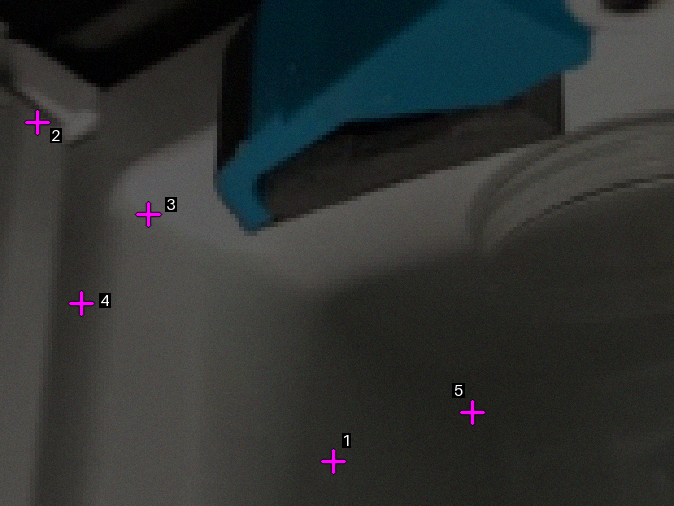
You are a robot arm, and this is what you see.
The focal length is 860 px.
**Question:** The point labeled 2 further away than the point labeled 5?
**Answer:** no

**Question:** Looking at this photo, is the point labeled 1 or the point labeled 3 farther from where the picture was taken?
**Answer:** Of the point labeled 1 and the point labeled 3, the one with the larger depth is the point labeled 1.

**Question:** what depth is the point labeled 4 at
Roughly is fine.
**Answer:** In this image, the depth of the point labeled 4 is roughly 0.22 metres.

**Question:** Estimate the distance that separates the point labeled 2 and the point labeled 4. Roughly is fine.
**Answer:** Taking depth into account, the point labeled 2 and the point labeled 4 are 0.05 metres apart.

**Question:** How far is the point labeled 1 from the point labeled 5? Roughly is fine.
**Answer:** The direct distance between the point labeled 1 and the point labeled 5 works out to 0.13 metres.

